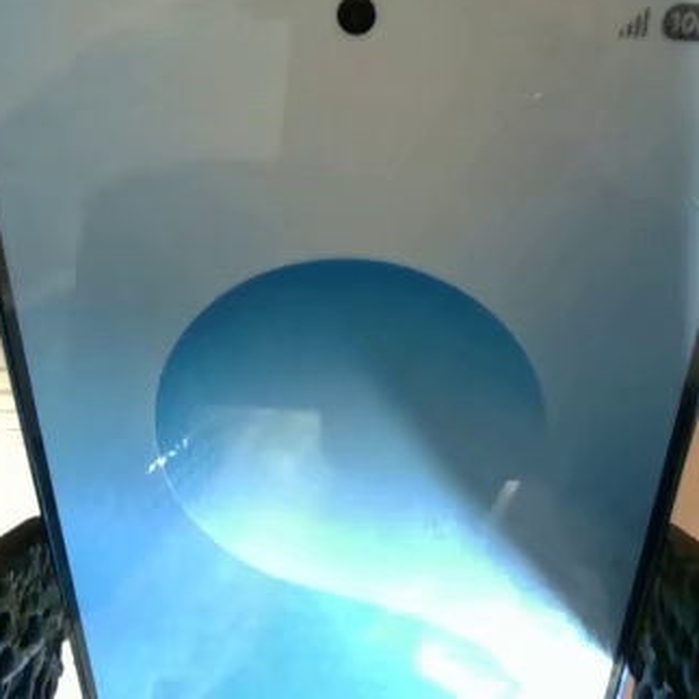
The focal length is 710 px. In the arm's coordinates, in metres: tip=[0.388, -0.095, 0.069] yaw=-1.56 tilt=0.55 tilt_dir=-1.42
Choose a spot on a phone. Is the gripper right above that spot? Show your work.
Phone: at (364, 172)
Going straight down, the gripper lands at: (352, 558)
Gap right in the image ≈ -0.003 m
Gap up in the image ≈ 0.054 m
Image right, in the arm's axes = (cos(yaw), sin(yaw)) = (cos(-1.56), sin(-1.56)) = (0.011, -1.000)
Image up, in the arm's axes = (-sin(yaw), cos(yaw)) = (1.000, 0.011)
Move = gap right · image right + gap up · image up = -0.003 · (0.011, -1.000) + 0.054 · (1.000, 0.011) = (0.054, 0.004) m
New position = tip + move = (0.388, -0.095) + (0.054, 0.004) = (0.442, -0.091) m
Length of the move = √(0.054² + 0.004²) = 0.054 m
Lined up (within 0.02 m)? 0.054 ≥ 0.02, so no
